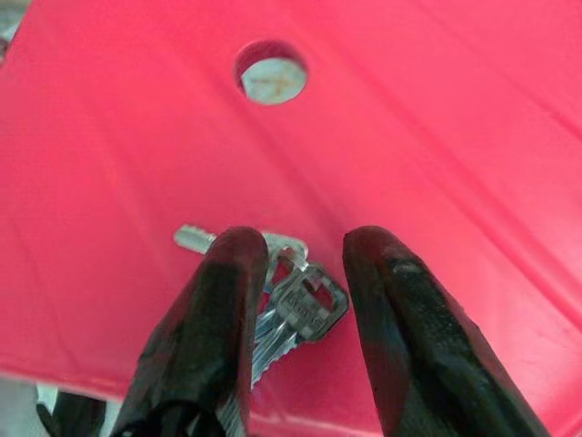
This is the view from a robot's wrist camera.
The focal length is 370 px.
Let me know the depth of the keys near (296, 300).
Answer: 10.8cm
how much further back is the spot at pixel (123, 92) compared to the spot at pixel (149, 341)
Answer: 8.9cm
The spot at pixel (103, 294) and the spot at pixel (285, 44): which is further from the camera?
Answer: the spot at pixel (285, 44)
